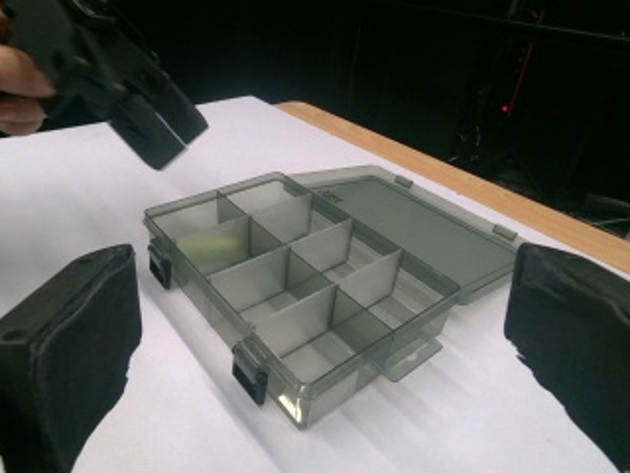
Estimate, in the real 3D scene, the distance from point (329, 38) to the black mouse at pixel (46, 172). I don't see a black mouse.
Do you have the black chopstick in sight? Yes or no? no
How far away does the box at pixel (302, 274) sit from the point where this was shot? Around 29.0 cm.
